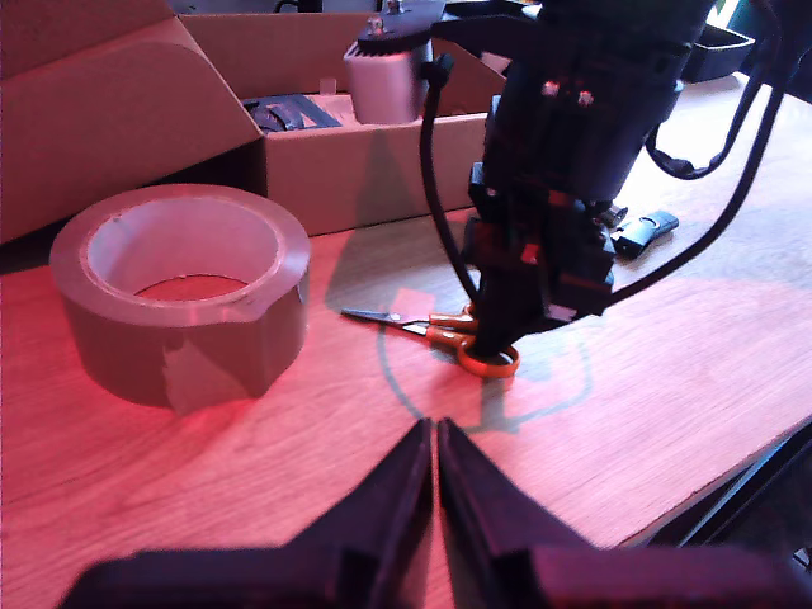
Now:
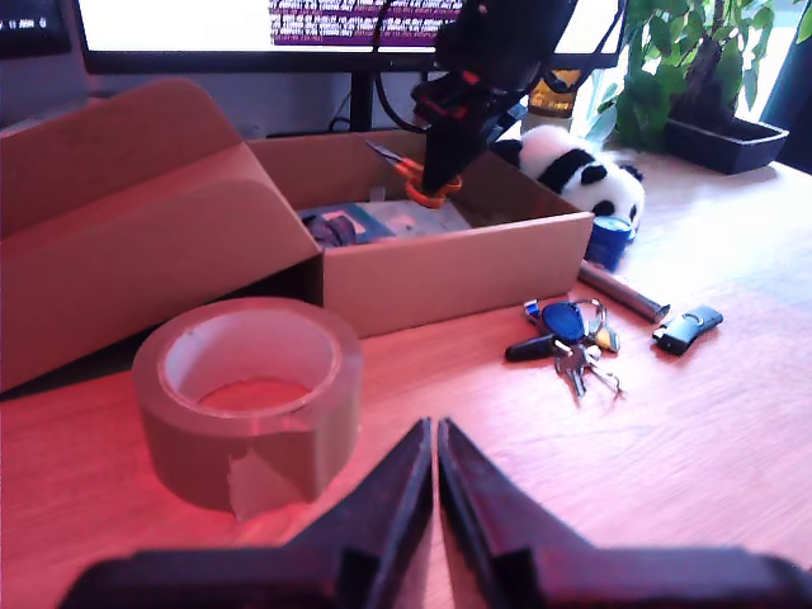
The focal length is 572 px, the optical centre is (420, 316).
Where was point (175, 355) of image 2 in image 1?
[100, 243]
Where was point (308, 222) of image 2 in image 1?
[251, 108]
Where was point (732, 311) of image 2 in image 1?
[688, 216]
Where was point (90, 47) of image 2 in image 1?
out of view
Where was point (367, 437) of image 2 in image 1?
[316, 334]
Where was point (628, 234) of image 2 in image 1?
hidden
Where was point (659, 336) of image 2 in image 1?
[615, 239]
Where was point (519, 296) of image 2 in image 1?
hidden
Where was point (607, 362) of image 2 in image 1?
hidden
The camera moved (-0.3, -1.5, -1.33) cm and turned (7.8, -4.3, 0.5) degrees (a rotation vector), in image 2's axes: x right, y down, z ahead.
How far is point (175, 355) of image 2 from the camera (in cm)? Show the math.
Same point in image 1: (100, 243)
Lens distortion: small
Without the rotation = (100, 243) rotated by (-7.8, 4.3, -0.5) degrees = (156, 325)
Shift in y = 325 - 355 = -30 px
Pixels from centre = 325 - 316 = 9 px
Depth = (focal length * move down - pixels from centre * move ahead) / shift = (572 * (-1.5) - 9 * (-1.33)) / (-30) = (-858 - (-11.97)) / (-30) = -846.03 / (-30) = 28.2 cm
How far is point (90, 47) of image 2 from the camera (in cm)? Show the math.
Same point in image 1: out of view, so can't triangulate
Depth ≈ 44.3 cm
